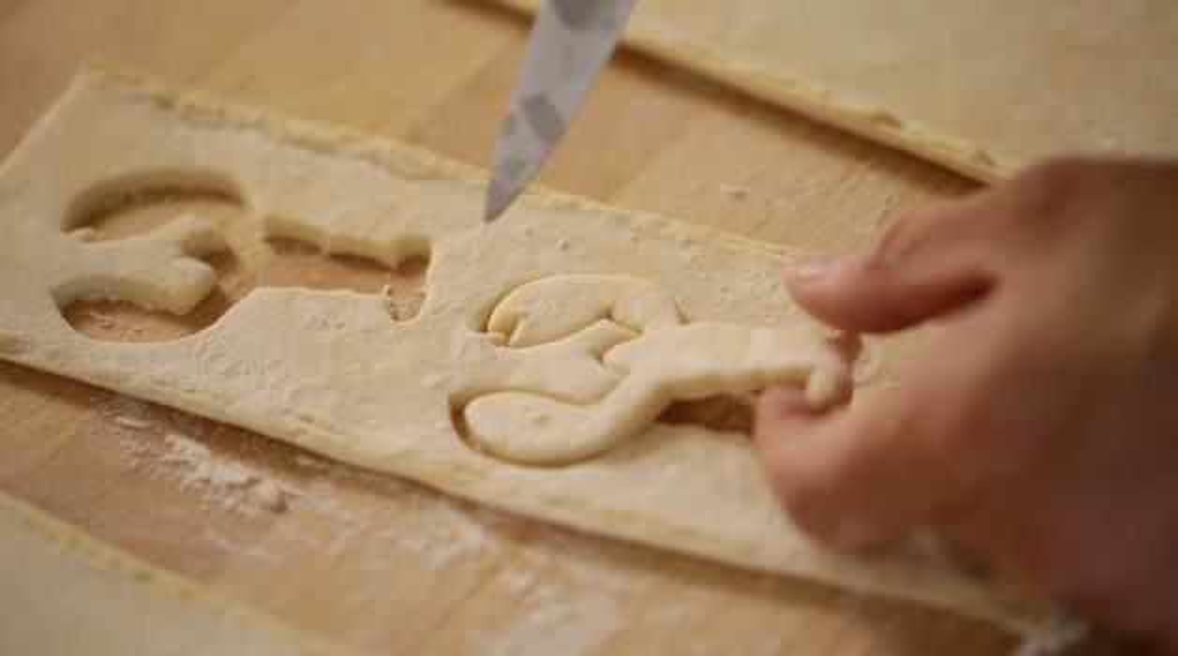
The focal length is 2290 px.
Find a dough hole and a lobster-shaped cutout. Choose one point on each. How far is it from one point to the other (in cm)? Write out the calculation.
Dough hole: pixel (227, 267), depth: about 75.2 cm
Lobster-shaped cutout: pixel (633, 364), depth: about 67.3 cm
Gap across the image: about 13.5 cm
Depth gap = 75.2 - 67.3 = 7.9 cm
Straight-line distance = sqrt(gap across the image^2 + depth gap^2) = sqrt(13.5^2 + 7.9^2) = 15.6 cm
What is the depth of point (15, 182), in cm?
76.6
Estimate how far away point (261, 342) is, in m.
0.703
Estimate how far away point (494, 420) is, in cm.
66.5
